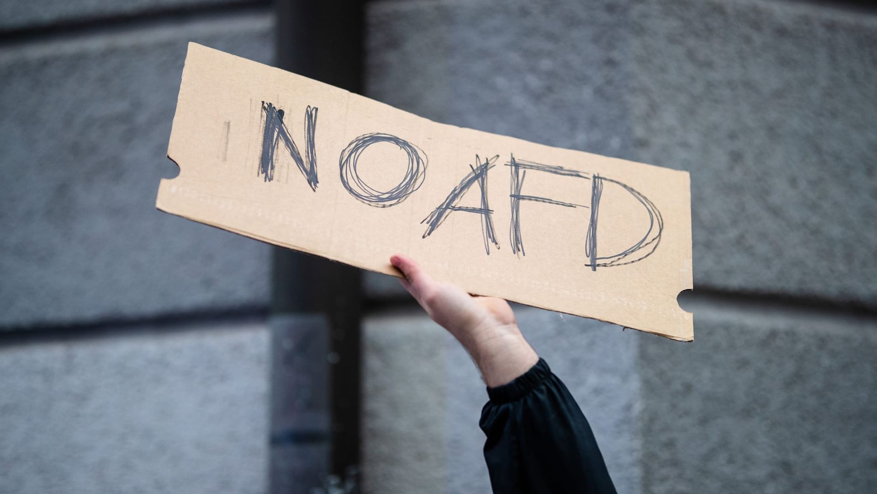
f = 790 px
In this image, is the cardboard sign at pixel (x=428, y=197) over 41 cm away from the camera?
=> Yes
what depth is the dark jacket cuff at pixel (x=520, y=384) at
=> It's about 87.7 cm away.
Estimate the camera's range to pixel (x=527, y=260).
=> Depth: 90.6 cm.
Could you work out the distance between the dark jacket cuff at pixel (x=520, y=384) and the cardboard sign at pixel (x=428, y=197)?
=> I get 23.5 cm.
